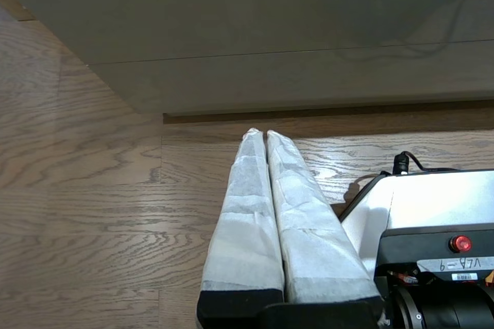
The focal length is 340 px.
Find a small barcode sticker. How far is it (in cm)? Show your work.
Pixel: (457, 276)
Opposite edges: (452, 276), (477, 276)
Span in the image = 477 − 452 = 25 px
Actual span ≈ 4.3 cm
Distance from the camera = focal length × actual span / span in the image = 340 × 4.3 / 25 = 58.5 cm
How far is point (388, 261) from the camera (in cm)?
57.9
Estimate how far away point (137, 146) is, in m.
0.913
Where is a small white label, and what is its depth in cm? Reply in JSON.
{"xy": [484, 263], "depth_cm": 56.9}
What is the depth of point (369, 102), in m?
0.788
